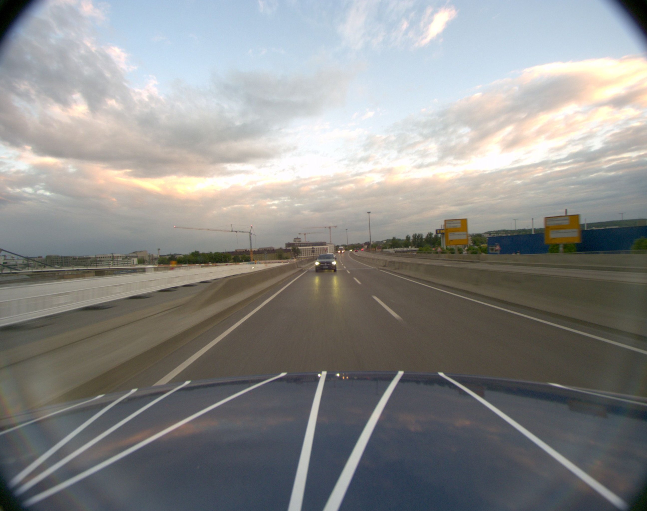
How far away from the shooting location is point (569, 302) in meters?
5.32

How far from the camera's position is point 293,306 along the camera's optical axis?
7.40 meters

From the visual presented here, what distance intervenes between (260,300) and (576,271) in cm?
1776

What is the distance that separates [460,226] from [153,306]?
3330 centimetres

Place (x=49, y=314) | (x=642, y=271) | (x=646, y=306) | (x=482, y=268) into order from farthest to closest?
(x=482, y=268)
(x=642, y=271)
(x=49, y=314)
(x=646, y=306)

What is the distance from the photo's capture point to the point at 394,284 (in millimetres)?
11834

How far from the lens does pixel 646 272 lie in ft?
33.8

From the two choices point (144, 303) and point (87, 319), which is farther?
point (144, 303)

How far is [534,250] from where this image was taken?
59.8 metres

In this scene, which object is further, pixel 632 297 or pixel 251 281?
pixel 251 281

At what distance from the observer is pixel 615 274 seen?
11244 millimetres

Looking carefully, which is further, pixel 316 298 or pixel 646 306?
pixel 316 298

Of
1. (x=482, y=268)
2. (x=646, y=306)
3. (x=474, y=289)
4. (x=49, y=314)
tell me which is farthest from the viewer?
(x=482, y=268)

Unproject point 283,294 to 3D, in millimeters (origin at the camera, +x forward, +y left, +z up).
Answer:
(9548, 1718, -1543)

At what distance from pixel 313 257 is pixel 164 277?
30.9m

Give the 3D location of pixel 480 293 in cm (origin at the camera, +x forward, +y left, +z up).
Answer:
(802, -550, -124)

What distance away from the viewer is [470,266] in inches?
754

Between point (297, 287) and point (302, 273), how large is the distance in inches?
331

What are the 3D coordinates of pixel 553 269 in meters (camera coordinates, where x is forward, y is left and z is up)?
(14.63, -14.70, -0.75)

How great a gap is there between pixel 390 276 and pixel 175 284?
43.7 feet

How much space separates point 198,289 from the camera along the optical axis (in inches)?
524

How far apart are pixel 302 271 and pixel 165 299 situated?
12447 millimetres

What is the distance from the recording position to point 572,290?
534cm
